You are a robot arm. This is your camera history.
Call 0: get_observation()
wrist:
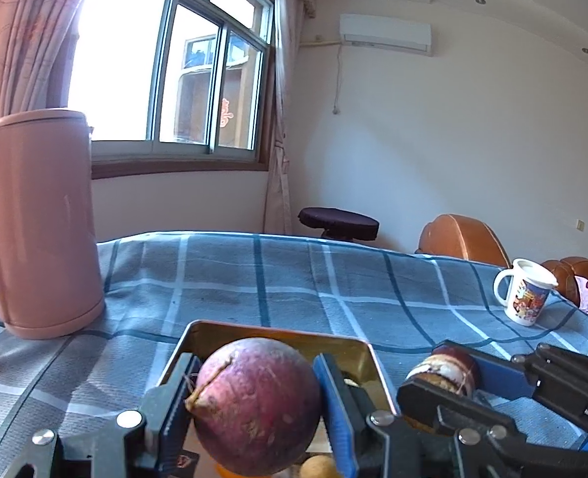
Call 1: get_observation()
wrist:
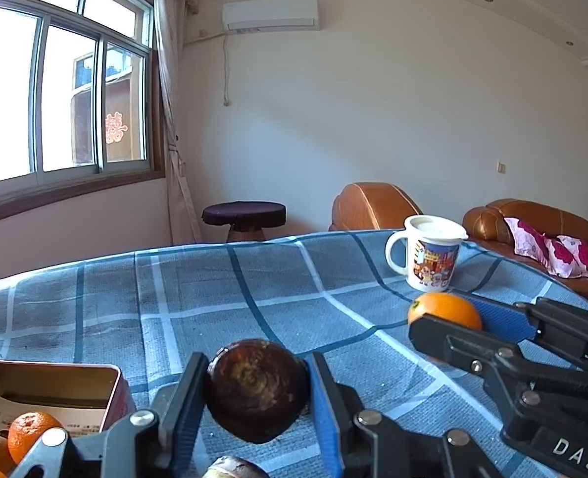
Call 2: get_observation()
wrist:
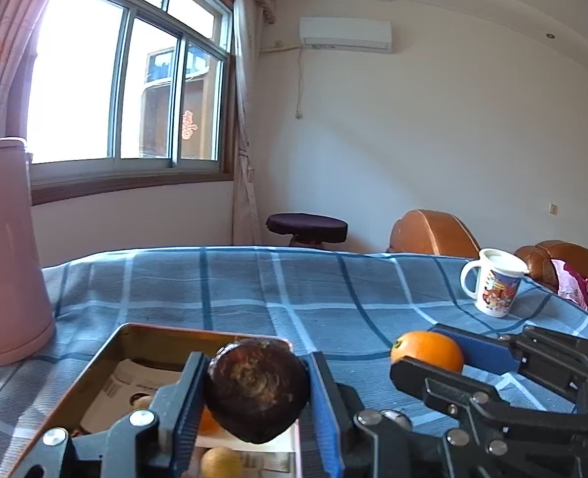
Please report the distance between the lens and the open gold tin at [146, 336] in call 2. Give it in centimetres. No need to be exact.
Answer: 23 cm.
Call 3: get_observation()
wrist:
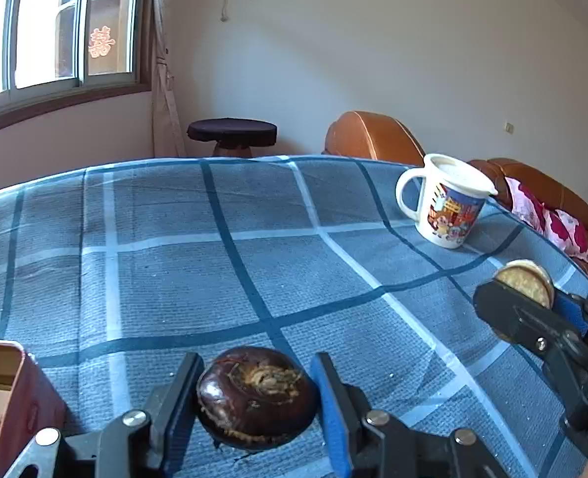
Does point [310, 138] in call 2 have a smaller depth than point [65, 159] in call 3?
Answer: Nope.
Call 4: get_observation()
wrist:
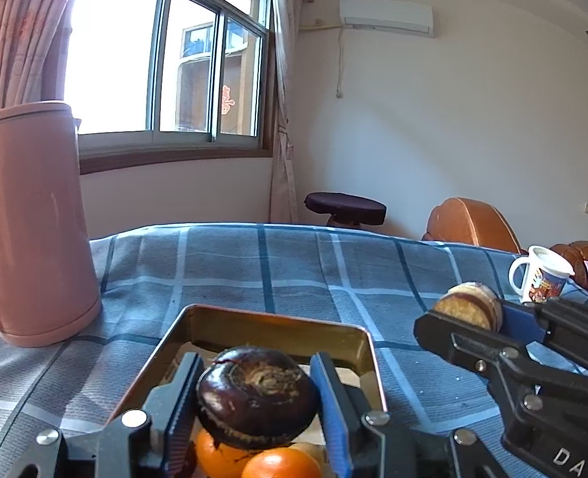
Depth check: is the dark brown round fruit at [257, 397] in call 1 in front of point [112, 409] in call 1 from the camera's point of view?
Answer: Yep.
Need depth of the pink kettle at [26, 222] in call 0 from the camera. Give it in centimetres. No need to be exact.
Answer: 20 cm.
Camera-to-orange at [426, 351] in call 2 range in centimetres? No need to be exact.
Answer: 13 cm.
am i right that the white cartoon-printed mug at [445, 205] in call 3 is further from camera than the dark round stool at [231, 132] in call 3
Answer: Nope.
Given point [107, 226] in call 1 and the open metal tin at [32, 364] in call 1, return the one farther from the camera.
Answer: Point [107, 226] in call 1.
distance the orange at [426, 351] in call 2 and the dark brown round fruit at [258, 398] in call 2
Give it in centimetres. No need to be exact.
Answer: 9 cm.
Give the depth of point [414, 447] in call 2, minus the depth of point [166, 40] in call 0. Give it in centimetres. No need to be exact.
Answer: -111 cm.
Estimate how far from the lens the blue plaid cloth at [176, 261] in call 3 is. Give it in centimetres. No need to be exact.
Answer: 23 cm.
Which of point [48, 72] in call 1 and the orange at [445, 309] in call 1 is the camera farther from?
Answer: Point [48, 72] in call 1.
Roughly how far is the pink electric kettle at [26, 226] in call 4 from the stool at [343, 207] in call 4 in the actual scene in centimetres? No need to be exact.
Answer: 198 cm.
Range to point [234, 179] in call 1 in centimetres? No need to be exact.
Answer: 249 cm.
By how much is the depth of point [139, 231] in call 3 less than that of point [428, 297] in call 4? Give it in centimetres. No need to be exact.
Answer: 14 cm.
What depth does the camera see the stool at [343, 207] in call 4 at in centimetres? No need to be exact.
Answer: 207 cm.
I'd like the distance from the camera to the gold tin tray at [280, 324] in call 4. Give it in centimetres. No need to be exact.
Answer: 23 cm.
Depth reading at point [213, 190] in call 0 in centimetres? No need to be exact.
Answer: 178 cm.
